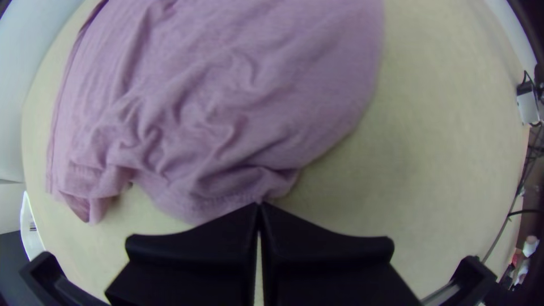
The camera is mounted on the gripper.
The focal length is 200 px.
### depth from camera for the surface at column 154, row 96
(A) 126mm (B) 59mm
(A) 126mm

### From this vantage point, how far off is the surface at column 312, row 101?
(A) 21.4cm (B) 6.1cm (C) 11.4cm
(C) 11.4cm

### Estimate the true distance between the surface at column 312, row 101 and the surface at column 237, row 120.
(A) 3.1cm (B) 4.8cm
(B) 4.8cm

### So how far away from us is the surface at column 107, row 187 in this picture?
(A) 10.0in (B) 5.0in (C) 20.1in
(B) 5.0in

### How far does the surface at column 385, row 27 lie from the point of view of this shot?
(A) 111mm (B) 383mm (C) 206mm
(A) 111mm

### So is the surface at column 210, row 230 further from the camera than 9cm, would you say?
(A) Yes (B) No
(B) No

